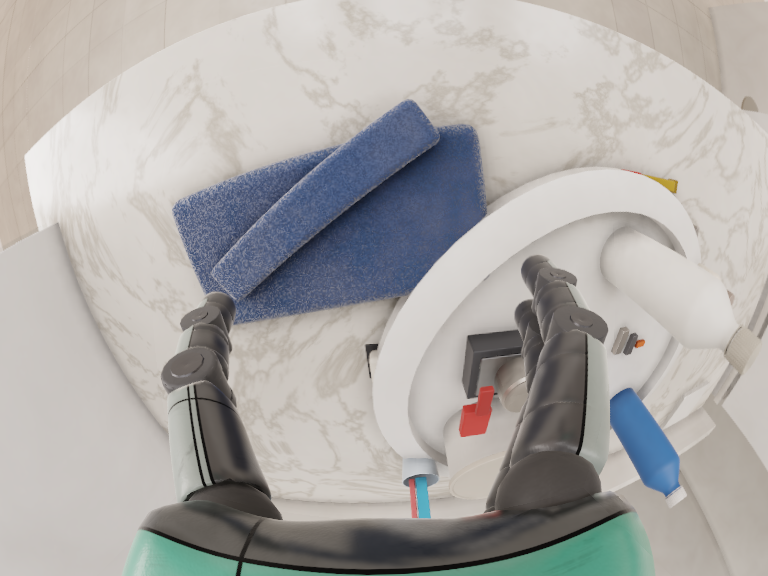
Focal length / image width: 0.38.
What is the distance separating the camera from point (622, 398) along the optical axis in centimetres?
45.3

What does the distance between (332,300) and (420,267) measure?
106mm

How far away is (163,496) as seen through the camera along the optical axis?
0.450 metres

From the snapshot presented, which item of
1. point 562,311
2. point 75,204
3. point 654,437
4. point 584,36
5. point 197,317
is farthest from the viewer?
point 654,437

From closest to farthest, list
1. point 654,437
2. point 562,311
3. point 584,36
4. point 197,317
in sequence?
point 562,311 → point 197,317 → point 584,36 → point 654,437

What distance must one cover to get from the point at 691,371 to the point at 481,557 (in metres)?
1.037

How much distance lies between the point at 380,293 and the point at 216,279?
188mm

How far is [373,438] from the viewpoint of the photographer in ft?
1.663

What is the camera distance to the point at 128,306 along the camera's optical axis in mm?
369

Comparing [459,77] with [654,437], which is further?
[654,437]

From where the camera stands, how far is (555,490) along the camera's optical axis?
0.031 m

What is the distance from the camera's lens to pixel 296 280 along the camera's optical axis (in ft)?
1.051

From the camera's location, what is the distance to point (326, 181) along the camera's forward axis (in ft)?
0.823

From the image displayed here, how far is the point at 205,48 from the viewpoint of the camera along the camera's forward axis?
0.703 ft

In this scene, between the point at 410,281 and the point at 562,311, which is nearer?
the point at 562,311

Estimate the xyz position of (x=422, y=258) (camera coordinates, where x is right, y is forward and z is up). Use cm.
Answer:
(4.1, 31.1, 3.1)

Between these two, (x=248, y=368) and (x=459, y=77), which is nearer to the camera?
(x=459, y=77)

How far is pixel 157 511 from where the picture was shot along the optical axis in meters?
0.026

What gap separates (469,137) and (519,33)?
15.7 centimetres

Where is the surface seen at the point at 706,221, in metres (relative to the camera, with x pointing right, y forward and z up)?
(0.609, 0.304, 0.126)

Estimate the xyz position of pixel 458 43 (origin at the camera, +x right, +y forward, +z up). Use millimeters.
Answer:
(78, 228, 256)

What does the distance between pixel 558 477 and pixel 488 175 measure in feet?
1.045

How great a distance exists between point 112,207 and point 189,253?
0.182m
